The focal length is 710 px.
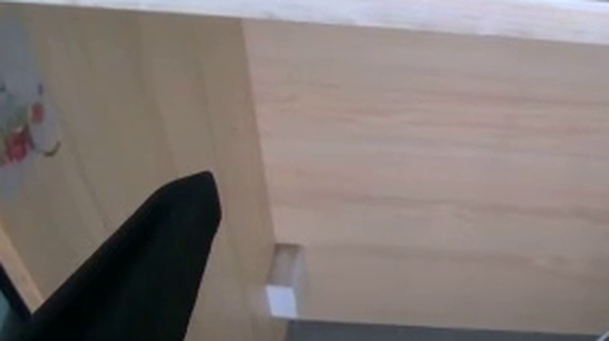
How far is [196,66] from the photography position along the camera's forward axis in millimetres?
735

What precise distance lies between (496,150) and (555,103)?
10.7 cm

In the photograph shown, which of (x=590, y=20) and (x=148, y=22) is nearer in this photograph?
(x=590, y=20)

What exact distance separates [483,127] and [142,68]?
476 mm

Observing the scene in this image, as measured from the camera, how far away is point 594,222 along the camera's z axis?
3.301 feet

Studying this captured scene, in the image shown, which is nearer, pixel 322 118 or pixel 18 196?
pixel 18 196

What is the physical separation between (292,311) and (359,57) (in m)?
0.43

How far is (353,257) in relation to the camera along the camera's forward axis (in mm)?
1139

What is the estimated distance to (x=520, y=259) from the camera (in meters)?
1.09

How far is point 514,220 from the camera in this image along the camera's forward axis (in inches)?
40.49

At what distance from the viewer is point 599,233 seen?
1.02 m

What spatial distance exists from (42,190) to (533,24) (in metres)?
0.32

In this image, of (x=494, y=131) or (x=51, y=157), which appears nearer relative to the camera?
(x=51, y=157)

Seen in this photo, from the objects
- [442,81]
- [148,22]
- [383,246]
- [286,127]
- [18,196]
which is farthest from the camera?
[383,246]

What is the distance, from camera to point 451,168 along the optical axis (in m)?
0.98

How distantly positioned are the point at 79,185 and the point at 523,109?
0.57 metres

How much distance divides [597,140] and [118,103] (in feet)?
2.02

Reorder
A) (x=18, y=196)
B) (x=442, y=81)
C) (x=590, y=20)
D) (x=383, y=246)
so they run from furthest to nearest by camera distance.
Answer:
1. (x=383, y=246)
2. (x=442, y=81)
3. (x=18, y=196)
4. (x=590, y=20)

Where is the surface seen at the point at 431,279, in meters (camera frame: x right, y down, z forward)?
(0.205, 0.178, 1.145)

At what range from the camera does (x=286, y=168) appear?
1.03 m

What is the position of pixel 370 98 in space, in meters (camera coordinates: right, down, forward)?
(0.086, -0.088, 0.926)

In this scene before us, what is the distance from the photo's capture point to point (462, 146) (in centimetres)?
95.4

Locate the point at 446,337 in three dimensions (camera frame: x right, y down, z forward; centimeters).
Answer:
(24.2, 28.9, 120.1)
